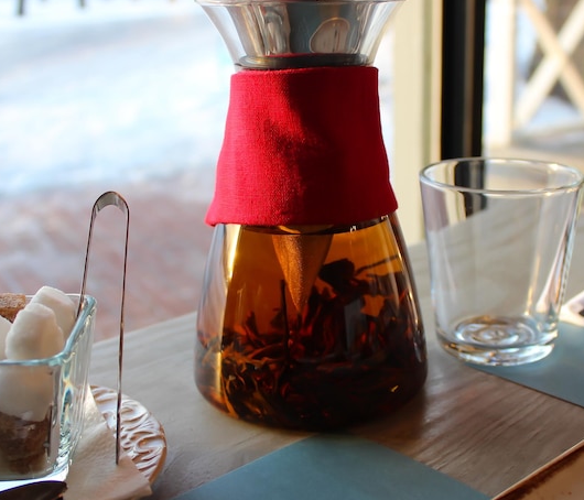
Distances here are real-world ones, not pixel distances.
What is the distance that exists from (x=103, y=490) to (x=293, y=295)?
0.44ft

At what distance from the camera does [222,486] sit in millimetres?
404

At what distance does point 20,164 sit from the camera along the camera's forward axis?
2.47 m

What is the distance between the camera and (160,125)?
105 inches

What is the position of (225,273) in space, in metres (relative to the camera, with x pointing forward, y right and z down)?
(0.45, -0.04, 0.01)

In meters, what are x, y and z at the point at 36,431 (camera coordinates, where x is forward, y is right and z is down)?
(0.35, -0.11, 0.08)

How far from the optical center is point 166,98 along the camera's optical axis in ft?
8.70

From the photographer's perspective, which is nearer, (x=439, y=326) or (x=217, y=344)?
(x=217, y=344)

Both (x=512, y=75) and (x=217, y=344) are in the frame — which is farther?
(x=512, y=75)

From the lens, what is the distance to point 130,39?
241 cm

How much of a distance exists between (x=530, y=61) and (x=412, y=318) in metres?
1.68

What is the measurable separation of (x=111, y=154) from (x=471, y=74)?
59.8 inches

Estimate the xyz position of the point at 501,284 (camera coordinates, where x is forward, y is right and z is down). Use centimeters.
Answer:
(54, 14, 2)

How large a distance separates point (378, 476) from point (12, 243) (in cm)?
200

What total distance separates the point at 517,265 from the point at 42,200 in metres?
2.13

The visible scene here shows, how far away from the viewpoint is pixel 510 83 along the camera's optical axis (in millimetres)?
1869

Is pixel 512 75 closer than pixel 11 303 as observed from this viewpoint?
No

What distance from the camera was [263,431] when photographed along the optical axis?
45 cm

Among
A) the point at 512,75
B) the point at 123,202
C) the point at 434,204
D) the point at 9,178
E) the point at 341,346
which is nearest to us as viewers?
the point at 123,202

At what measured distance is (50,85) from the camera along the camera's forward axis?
7.88 ft

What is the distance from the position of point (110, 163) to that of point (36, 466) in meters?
2.27

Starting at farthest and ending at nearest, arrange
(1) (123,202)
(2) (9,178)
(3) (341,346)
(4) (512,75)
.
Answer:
(2) (9,178)
(4) (512,75)
(3) (341,346)
(1) (123,202)

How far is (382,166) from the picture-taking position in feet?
1.47
